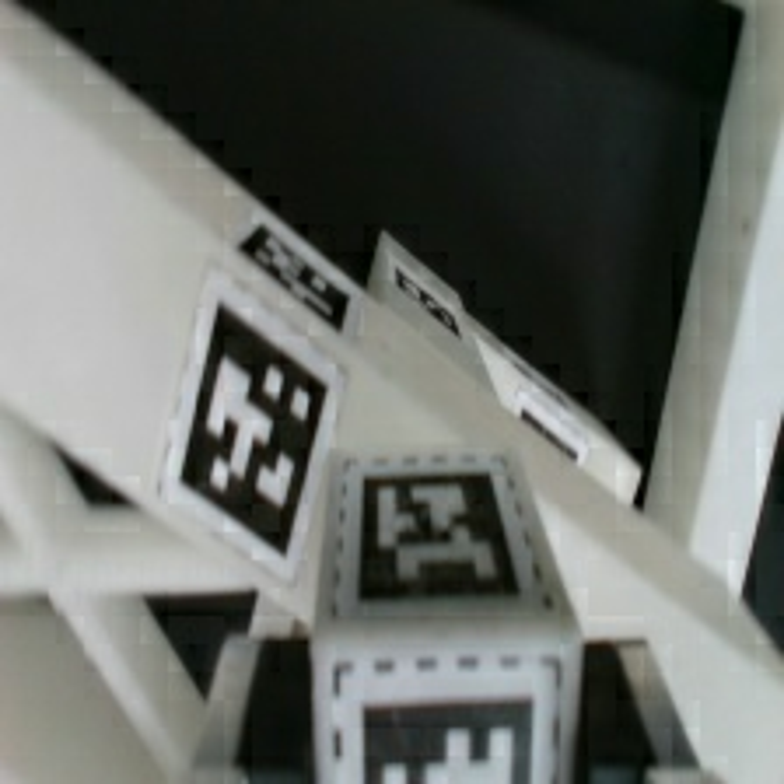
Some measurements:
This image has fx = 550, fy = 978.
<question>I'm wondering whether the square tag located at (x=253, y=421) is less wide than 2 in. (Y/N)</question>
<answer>Y</answer>
